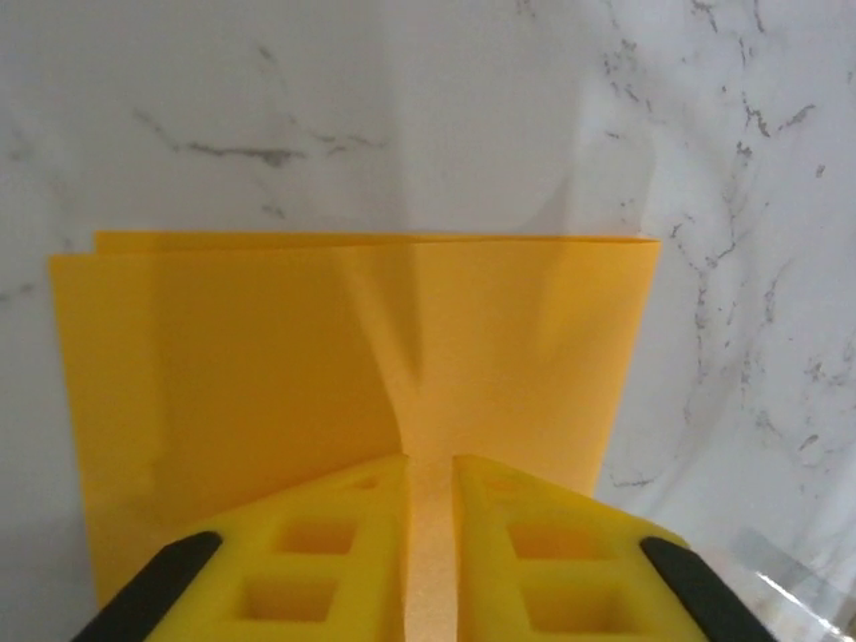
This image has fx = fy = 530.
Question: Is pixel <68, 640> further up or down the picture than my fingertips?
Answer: down

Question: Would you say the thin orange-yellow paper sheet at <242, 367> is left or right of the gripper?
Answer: left

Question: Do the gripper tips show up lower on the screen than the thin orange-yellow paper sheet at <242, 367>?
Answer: yes

